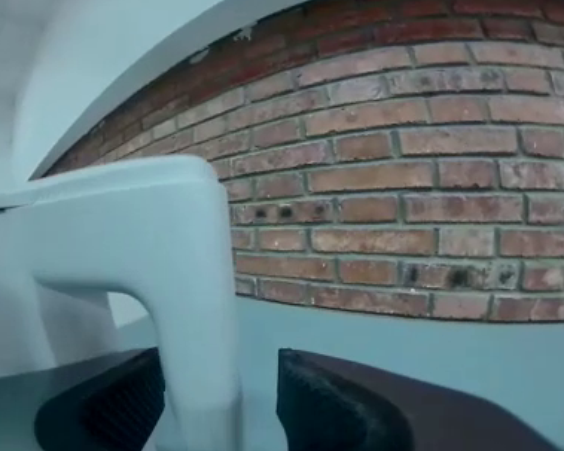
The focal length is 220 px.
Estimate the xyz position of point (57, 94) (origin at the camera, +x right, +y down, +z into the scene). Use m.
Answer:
(-1.081, -0.714, 0.689)

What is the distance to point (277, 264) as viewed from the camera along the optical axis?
1.585ft

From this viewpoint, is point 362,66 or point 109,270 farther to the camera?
point 362,66

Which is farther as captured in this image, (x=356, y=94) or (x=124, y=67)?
(x=124, y=67)

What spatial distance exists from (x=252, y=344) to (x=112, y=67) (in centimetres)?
85.6

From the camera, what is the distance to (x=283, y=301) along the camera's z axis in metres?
0.479

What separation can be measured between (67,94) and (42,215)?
1.189 meters

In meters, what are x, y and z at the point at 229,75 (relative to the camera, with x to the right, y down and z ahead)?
(-0.113, -0.382, 0.502)

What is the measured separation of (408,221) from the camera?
0.386 metres

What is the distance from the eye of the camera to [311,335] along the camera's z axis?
37.9 centimetres

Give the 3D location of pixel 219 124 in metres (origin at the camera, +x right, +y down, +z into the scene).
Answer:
(-0.147, -0.257, 0.523)

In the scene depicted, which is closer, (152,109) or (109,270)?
(109,270)

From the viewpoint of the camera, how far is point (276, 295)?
48.6 centimetres

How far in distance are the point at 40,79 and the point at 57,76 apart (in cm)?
55.5

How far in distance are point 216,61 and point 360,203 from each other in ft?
1.664

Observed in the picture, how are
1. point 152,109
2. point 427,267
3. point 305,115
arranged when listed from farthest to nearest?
point 152,109
point 305,115
point 427,267

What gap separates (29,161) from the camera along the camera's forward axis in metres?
0.990

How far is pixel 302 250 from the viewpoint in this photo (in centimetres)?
46.3

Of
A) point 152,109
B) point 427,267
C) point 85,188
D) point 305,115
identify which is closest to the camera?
point 85,188

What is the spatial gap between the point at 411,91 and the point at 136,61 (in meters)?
0.649

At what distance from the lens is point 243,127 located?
50.1cm

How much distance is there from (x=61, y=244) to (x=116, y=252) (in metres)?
0.021

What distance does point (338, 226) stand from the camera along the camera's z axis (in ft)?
1.424
